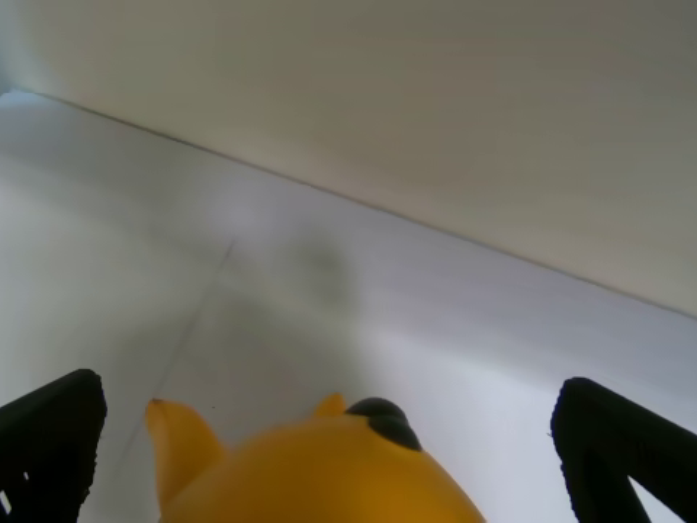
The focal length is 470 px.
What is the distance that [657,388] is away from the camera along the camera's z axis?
21.8 cm

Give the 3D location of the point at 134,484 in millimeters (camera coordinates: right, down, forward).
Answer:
(-78, 81, 163)

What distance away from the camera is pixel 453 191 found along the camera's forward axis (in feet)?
0.711

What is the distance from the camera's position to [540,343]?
0.220 metres

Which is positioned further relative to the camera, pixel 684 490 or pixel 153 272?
pixel 153 272

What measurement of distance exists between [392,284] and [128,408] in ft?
0.410

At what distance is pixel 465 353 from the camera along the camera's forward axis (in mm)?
211

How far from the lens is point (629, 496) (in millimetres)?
82

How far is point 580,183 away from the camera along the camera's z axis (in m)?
0.193

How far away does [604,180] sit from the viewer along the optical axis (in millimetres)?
189

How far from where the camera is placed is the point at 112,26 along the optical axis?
196mm

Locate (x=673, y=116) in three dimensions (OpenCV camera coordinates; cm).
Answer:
(10.4, -4.7, 16.2)

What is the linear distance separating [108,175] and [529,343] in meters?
0.218

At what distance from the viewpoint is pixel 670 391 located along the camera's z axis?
0.218 meters

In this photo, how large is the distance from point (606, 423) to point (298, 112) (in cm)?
16.5

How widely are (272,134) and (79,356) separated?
13.0cm

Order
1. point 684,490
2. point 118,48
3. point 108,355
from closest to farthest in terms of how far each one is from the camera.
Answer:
point 684,490 → point 108,355 → point 118,48

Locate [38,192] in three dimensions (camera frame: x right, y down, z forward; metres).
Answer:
(-0.153, -0.034, 0.217)

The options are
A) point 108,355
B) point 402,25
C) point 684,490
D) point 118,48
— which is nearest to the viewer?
point 684,490

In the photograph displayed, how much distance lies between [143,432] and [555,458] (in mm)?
162

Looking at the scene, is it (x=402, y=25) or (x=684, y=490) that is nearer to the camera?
(x=684, y=490)

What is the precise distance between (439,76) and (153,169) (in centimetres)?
14.7
